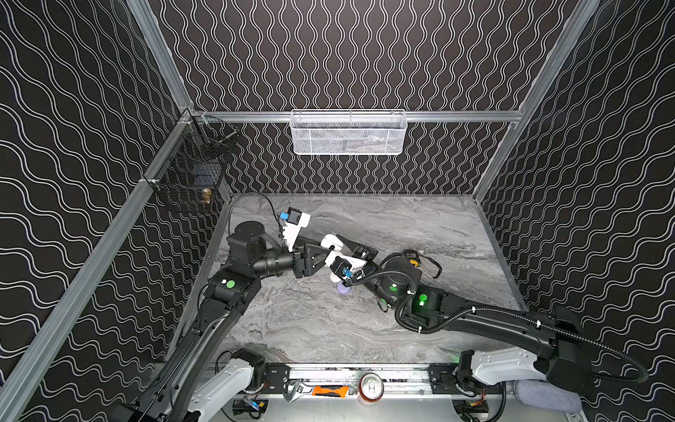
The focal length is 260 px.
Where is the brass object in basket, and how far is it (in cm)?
(205, 193), 82.5 cm
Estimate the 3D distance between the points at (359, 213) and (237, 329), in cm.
65.1
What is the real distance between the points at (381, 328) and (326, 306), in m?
0.197
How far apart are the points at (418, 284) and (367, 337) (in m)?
0.440
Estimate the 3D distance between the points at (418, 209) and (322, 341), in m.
0.689
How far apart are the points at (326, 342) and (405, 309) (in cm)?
40.3
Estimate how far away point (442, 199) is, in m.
1.216
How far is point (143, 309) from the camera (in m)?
0.735
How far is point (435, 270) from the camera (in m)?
0.987
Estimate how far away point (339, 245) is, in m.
0.633
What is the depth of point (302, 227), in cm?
58.1
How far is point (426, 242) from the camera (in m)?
1.067
